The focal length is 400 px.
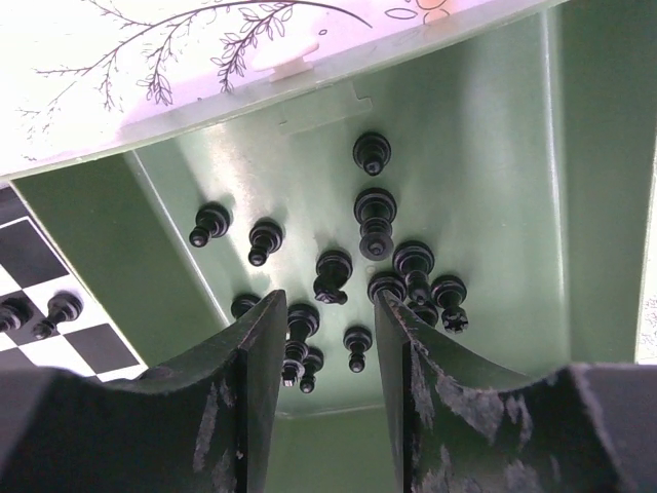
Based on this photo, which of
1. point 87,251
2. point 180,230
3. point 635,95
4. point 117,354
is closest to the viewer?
point 635,95

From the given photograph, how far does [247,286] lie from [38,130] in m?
0.12

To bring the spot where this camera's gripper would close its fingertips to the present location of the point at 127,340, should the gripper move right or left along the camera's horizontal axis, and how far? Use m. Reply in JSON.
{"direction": "left", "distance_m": 0.077}

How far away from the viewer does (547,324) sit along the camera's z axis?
0.20 meters

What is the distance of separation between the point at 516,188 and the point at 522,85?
0.04m

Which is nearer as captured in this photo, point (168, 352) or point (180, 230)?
point (168, 352)

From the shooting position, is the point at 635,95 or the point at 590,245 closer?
the point at 635,95

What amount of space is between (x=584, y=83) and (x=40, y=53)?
205mm

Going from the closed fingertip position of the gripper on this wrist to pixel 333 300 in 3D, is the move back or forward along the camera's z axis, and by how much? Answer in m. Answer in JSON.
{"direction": "forward", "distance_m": 0.025}

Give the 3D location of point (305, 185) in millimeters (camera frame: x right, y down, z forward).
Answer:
(-12, -29, 178)

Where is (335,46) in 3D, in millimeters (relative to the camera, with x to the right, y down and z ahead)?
(1, -77, 151)

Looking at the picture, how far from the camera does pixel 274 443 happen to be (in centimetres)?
24.3

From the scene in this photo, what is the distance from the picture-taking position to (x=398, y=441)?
102mm

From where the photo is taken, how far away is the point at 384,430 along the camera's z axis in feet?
0.75

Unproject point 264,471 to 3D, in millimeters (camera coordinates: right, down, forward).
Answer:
(-19, 61, 110)

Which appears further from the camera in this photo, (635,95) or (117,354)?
(117,354)

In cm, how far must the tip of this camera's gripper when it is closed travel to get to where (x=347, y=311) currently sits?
6.4

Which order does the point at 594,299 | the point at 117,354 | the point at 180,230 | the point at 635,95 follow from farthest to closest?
the point at 117,354 > the point at 180,230 > the point at 594,299 > the point at 635,95

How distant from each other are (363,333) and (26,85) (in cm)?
19.0

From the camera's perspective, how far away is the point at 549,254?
0.18 meters

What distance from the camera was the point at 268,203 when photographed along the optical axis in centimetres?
18.4

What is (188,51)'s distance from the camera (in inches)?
6.14

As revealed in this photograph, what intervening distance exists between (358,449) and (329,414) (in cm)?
3.3

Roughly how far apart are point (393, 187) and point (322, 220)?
0.04 m

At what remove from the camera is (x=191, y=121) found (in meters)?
0.11

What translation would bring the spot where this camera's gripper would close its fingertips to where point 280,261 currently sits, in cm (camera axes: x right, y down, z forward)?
(-2.4, -1.4, 5.0)

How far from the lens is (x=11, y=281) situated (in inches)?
7.88
